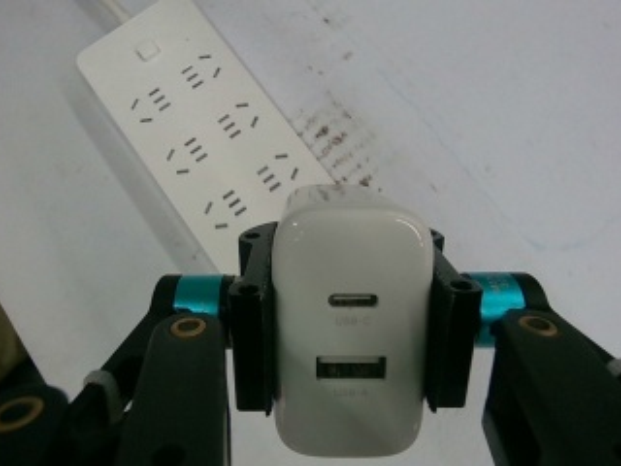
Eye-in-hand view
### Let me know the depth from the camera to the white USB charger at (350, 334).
8.4 cm

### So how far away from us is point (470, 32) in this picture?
30.2 cm

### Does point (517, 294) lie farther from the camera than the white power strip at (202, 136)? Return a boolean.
false

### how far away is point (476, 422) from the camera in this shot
25.3 cm

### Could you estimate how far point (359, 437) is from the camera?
8.9 cm

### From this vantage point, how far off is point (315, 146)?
28.5 cm

